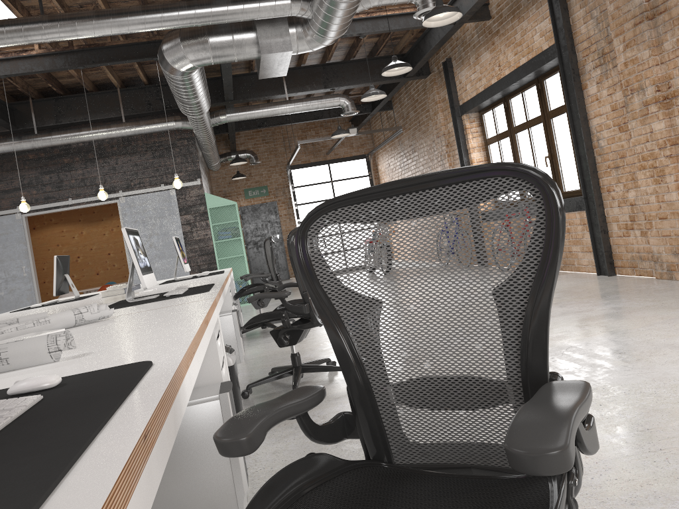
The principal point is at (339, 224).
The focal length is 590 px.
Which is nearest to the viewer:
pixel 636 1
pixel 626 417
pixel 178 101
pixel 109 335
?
pixel 109 335

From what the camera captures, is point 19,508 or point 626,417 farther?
point 626,417

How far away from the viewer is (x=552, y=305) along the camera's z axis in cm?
533

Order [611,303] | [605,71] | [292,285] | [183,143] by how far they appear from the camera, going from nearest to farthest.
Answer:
[292,285], [611,303], [605,71], [183,143]

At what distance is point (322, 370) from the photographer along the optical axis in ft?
13.1

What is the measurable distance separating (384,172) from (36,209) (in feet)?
27.5

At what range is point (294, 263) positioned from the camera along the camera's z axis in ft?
12.4

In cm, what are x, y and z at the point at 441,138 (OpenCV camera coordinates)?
(187, -158, 1080)

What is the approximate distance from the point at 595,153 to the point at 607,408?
4.45 metres

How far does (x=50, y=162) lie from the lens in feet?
32.7

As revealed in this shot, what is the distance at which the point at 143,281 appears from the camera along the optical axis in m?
3.71

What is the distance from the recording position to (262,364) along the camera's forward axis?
16.3ft

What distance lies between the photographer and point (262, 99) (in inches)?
410

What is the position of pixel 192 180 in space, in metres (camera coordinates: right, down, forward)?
(-2.59, -0.78, 10.35)

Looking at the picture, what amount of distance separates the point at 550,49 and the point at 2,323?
629cm

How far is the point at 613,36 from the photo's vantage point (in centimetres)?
578

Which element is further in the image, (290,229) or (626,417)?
(290,229)

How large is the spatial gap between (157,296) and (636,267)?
4.82 metres

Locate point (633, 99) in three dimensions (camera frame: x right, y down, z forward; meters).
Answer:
(2.83, -1.20, 5.65)

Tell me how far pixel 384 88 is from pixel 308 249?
11.4 m

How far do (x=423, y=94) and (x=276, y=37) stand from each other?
5.97m

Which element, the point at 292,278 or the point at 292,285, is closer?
the point at 292,285

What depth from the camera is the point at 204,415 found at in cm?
227
